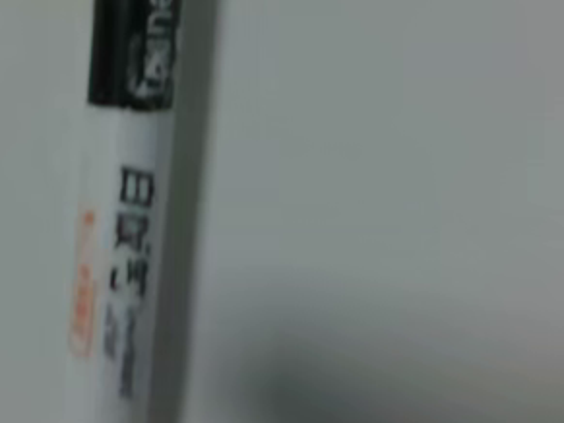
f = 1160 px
Q: How far is the spot at column 409, row 414 from the pen at column 134, row 152?
Options: 7 cm | 5 cm
A: 7 cm
Q: Work out how far the spot at column 181, row 233 is from the spot at column 229, row 41. Roughly is fine.
A: 3 cm
Q: What's the z-distance of the pen at column 134, row 152 from the camera?
Options: 18 cm | 32 cm | 11 cm | 6 cm
A: 18 cm
Q: how far away is the spot at column 181, row 233 from the camera in this shot
Options: 9 cm | 20 cm
A: 20 cm
Q: Estimate how far from the lens the spot at column 276, row 295 is.
Options: 21 cm | 79 cm | 40 cm
A: 21 cm
Q: From the spot at column 551, row 342, how far is the spot at column 276, row 295?
Options: 5 cm | 3 cm
A: 5 cm
Q: Please tell me the depth of the spot at column 514, row 398 as seen from the camera.
Options: 10 cm | 2 cm | 5 cm | 21 cm
A: 21 cm
